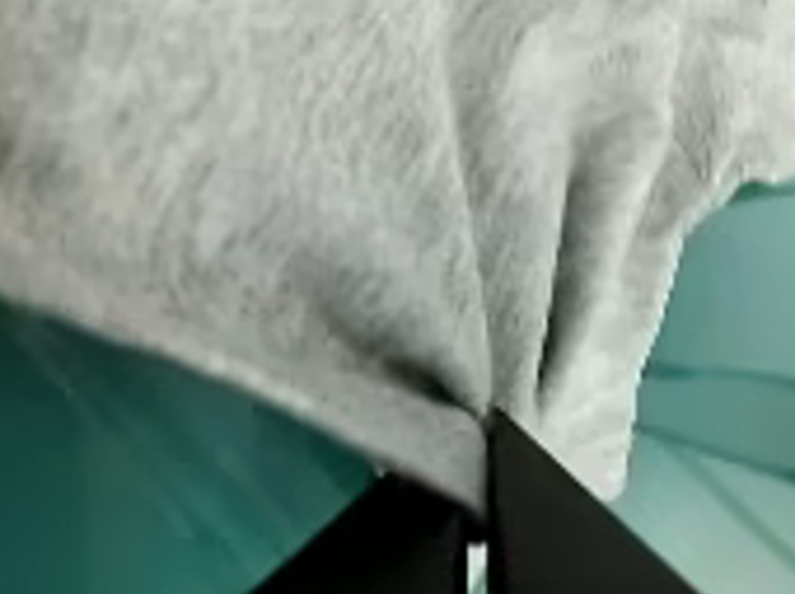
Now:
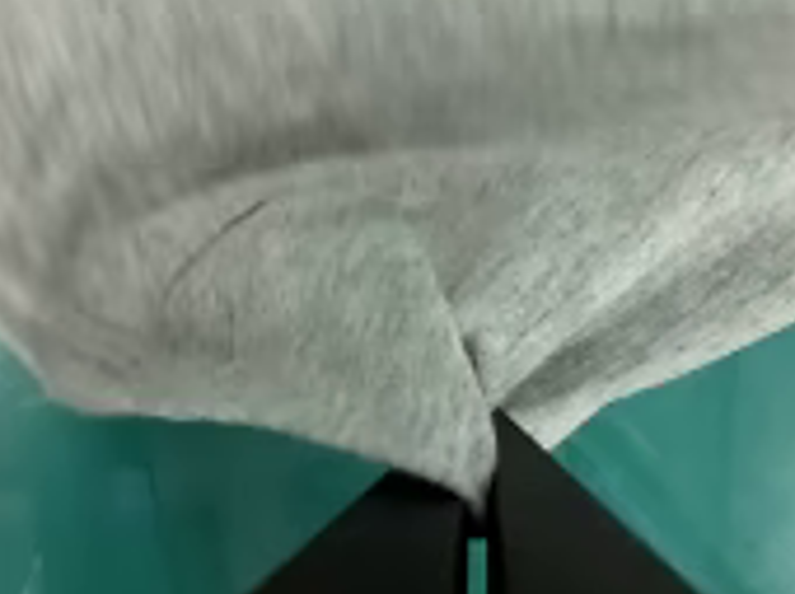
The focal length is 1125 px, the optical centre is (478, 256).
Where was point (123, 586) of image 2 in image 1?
out of view
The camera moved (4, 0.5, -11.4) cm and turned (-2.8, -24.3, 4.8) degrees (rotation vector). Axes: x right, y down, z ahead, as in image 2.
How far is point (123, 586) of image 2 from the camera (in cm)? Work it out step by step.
In image 1: out of view, so can't triangulate
Depth by eye ≈ 31.4 cm
